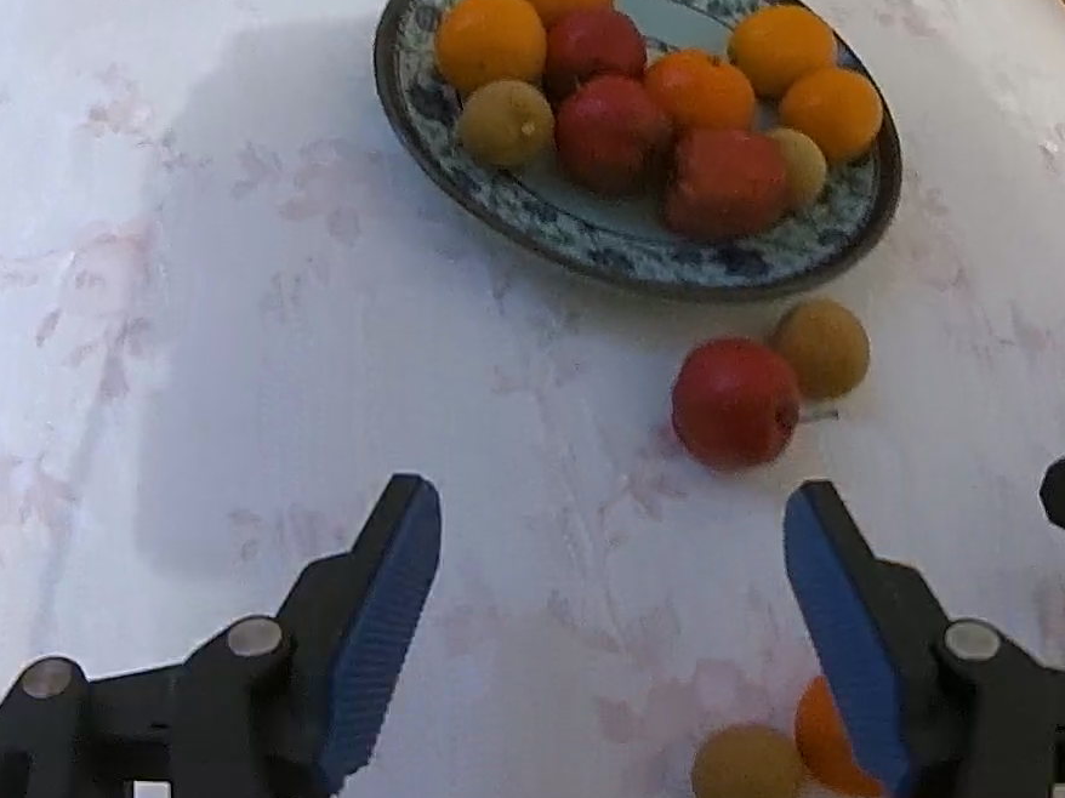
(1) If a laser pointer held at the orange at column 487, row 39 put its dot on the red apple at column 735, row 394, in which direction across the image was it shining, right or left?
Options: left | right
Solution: right
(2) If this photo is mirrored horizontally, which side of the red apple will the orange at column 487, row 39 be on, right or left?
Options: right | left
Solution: right
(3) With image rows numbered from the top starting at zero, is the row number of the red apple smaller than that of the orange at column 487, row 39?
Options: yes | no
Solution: no
